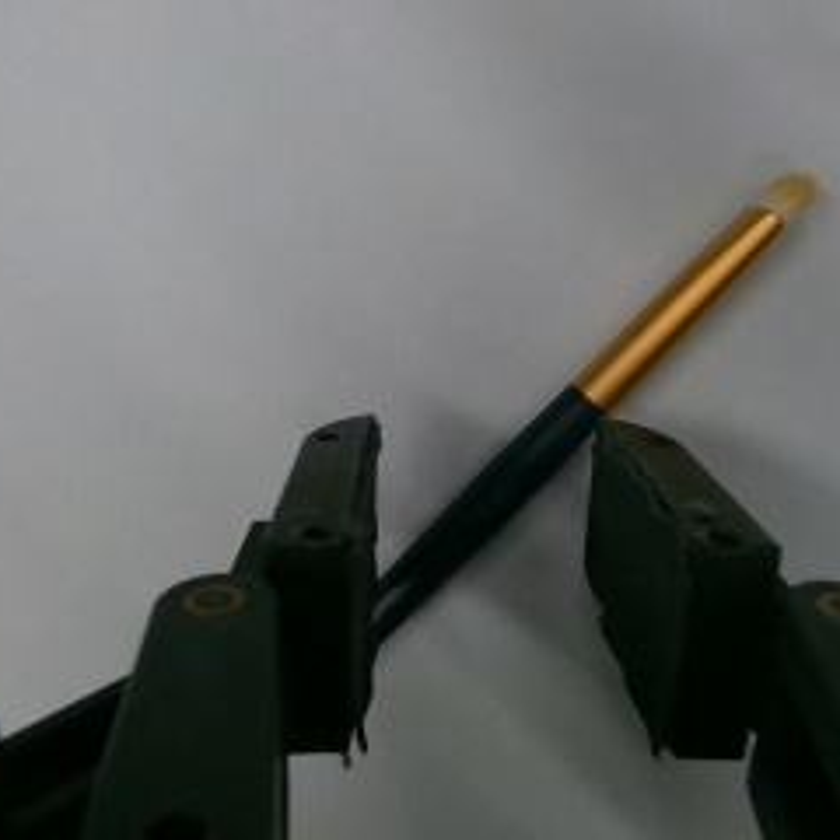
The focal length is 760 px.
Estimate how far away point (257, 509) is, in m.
0.12
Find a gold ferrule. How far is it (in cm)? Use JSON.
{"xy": [663, 323], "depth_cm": 10.5}
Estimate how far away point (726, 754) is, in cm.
7.4
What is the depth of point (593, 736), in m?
0.12
